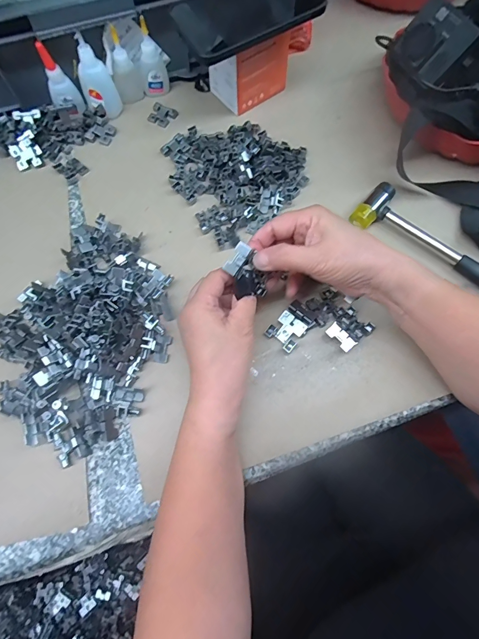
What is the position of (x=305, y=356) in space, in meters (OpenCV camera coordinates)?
(0.065, 0.036, 0.352)

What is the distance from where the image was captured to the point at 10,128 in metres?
0.44

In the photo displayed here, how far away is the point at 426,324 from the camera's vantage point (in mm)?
302

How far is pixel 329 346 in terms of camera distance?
0.35 m

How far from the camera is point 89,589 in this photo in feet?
2.29

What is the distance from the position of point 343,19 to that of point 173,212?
46.6cm

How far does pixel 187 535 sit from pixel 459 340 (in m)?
0.26

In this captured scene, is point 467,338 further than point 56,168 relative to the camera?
No

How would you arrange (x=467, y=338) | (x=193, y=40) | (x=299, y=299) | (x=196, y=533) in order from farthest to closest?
1. (x=193, y=40)
2. (x=299, y=299)
3. (x=467, y=338)
4. (x=196, y=533)

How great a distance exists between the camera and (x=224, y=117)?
1.572 feet

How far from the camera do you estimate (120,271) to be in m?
0.36

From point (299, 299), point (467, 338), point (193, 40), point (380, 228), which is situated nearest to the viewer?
point (467, 338)

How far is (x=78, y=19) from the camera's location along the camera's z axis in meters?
0.39

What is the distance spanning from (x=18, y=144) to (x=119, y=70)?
0.15 meters

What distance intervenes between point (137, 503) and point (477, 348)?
31.1 cm

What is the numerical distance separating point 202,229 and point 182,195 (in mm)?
55

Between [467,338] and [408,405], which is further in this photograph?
[408,405]

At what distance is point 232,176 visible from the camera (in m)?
0.42

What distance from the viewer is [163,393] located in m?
0.34

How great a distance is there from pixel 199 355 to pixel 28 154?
0.36 metres

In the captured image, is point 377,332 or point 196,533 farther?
point 377,332

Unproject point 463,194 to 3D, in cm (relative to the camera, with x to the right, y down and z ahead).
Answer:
(25.6, -14.3, 41.0)

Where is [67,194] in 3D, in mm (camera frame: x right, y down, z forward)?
(-206, -150, 429)
